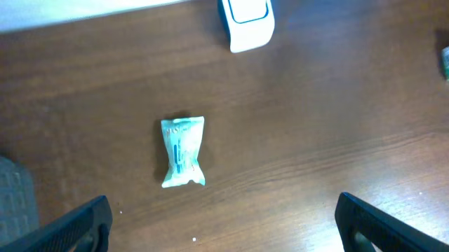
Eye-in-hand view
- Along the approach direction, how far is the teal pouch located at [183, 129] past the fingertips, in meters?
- In the pointing direction, the distance still to close between the jaws and the teal pouch located at [183, 129] is 0.286 m.
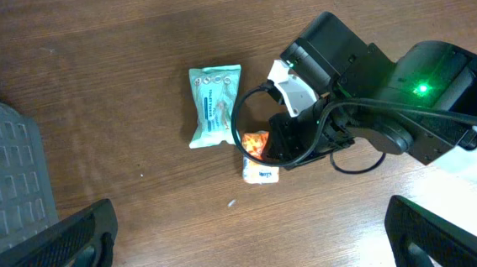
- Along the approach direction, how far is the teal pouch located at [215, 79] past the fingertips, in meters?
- In the pointing direction, the distance still to close between the jaws and the teal pouch located at [215, 79] is 0.307 m.
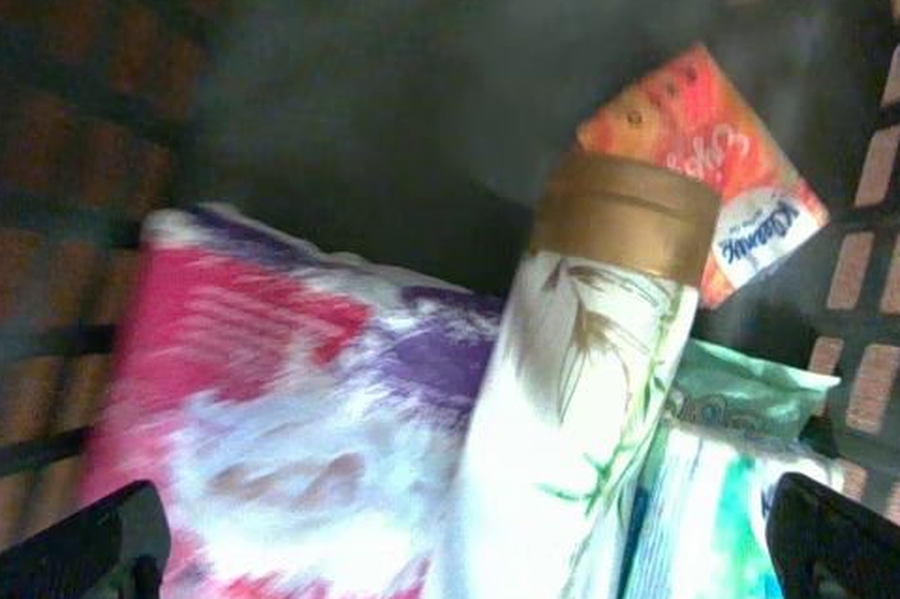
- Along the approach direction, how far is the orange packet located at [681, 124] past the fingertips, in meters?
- In the pointing direction, the distance still to close between the jaws and the orange packet located at [681, 124] is 0.130 m.
